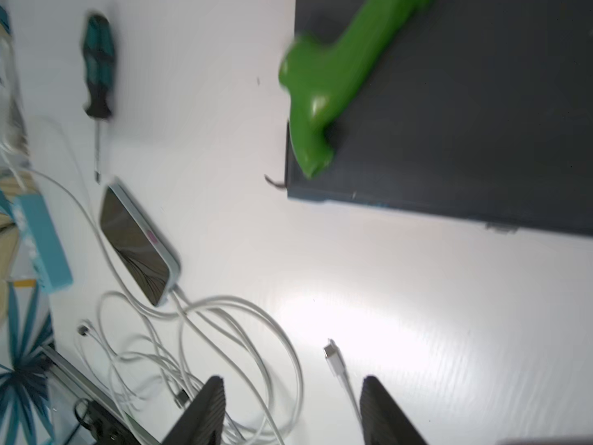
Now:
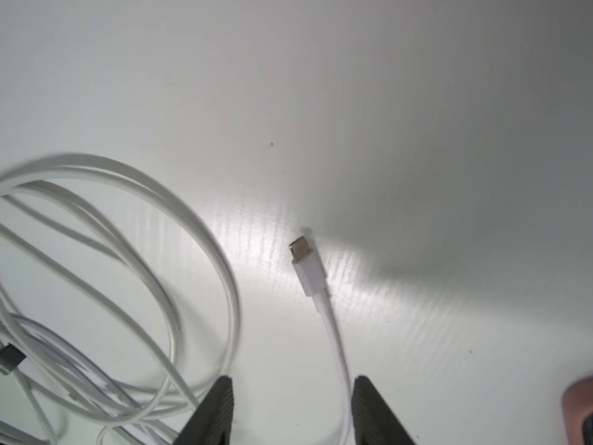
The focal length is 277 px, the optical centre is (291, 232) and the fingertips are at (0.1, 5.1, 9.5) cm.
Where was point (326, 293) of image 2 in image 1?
[345, 376]
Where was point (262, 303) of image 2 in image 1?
[314, 380]
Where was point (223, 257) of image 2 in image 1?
[294, 352]
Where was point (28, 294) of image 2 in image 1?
[196, 364]
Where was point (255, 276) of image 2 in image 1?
[310, 364]
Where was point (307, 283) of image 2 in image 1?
[333, 369]
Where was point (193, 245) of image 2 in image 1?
[280, 345]
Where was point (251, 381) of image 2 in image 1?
[310, 430]
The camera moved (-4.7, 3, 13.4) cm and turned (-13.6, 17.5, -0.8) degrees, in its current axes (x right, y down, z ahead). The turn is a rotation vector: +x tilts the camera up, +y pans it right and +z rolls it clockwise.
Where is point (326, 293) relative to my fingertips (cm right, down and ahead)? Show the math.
Same point in image 1: (345, 376)
Lens distortion: small
Corrected for the turn = (345, 376) rotated by (13.6, -17.5, 0.8) degrees = (257, 299)
Disparity in x = 257 - 326 = -69 px
Pixels from centre = 257 - 291 = -34 px
Depth = (focal length * move right - pixels from centre * move ahead) / disparity = (277 * (-4.7) - (-34) * 13.4) / (-69) = (-1301.9 - (-455.6)) / (-69) = -846.3 / (-69) = 12.3 cm
Right of the camera ≈ 1.6 cm
Down from the camera ≈ 2.5 cm
From the fingertips = (right, down, depth) - fingertips = (1.6, 2.5, 12.3) - (0.1, 5.1, 9.5) = (1.5, -2.6, 2.8) cm
Between the fingers? no
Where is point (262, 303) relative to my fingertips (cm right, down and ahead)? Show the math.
Same point in image 1: (314, 380)
Lens distortion: small
Corrected for the turn = (314, 380) rotated by (13.6, -17.5, 0.8) degrees = (228, 305)
Disparity in x = 228 - 262 = -34 px
Pixels from centre = 228 - 291 = -63 px
Depth = (focal length * move right - pixels from centre * move ahead) / disparity = (277 * (-4.7) - (-63) * 13.4) / (-34) = (-1301.9 - (-844.2)) / (-34) = -457.7 / (-34) = 13.5 cm
Right of the camera ≈ -1.4 cm
Down from the camera ≈ 3.2 cm
From the fingertips = (right, down, depth) - fingertips = (-1.4, 3.2, 13.5) - (0.1, 5.1, 9.5) = (-1.5, -1.9, 4.0) cm
Between the fingers? no
